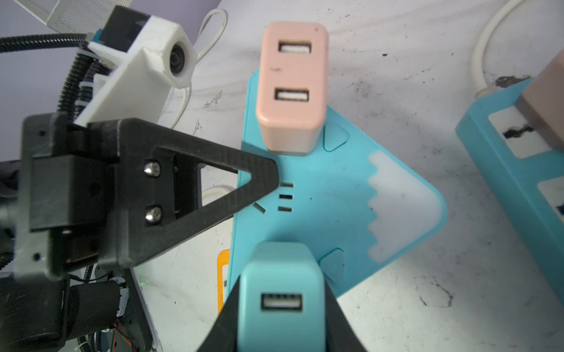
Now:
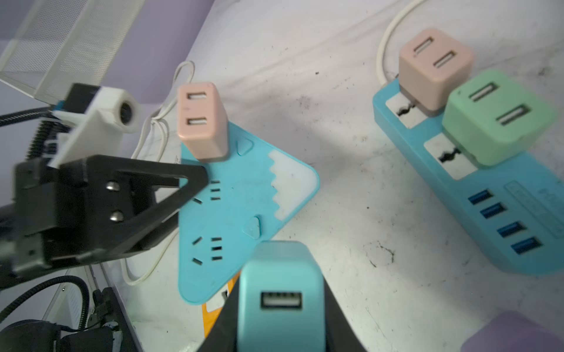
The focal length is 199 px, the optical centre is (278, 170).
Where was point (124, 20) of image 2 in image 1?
out of view
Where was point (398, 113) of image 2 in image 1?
[505, 135]
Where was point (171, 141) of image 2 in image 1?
[193, 101]
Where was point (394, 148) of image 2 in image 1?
[476, 173]
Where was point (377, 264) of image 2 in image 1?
[429, 302]
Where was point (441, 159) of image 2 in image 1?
[560, 210]
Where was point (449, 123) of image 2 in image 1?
out of view
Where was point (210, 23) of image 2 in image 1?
out of view
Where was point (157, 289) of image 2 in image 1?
[167, 257]
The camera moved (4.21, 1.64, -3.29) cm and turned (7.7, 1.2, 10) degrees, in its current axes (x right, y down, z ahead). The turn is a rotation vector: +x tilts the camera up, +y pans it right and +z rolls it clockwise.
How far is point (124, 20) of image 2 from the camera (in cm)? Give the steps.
Match in image 1: out of view, so can't triangulate
Depth by eye: about 35.0 cm
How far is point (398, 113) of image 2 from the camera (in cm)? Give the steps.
Match in image 1: (505, 135)
Lens distortion: small
Without the rotation = (505, 135) rotated by (-7.7, -1.2, -10) degrees = (483, 126)
Shift in x = 483 - 398 = 85 px
Pixels from centre = 483 - 278 = 205 px
Depth = (focal length * move right - pixels from centre * move ahead) / shift = (199 * 4.21 - 205 * (-3.29)) / 85 = (837.79 - (-674.45)) / 85 = 1512.24 / 85 = 17.8 cm
